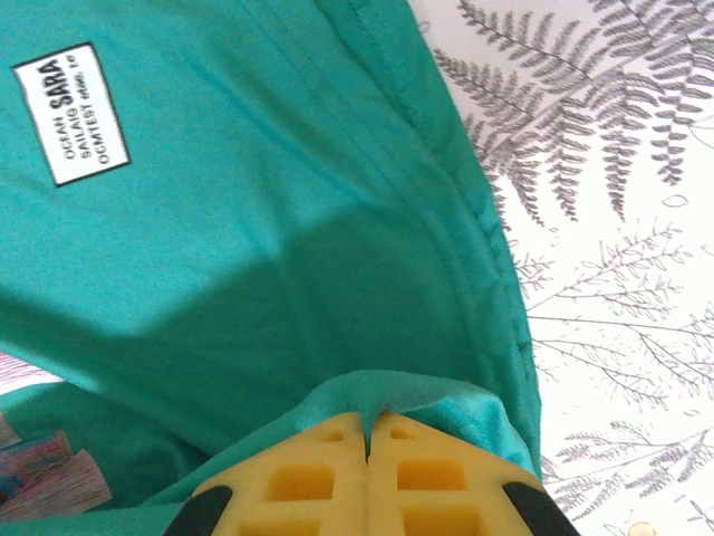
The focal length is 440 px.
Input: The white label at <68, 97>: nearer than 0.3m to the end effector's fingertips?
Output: Yes.
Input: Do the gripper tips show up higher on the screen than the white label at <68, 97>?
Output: No.
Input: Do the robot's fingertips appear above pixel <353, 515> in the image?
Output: Yes.
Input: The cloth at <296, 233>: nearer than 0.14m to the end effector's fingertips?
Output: Yes.
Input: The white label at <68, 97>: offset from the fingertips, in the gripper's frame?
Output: 0.115m to the left / 0.061m up / 0.113m forward.
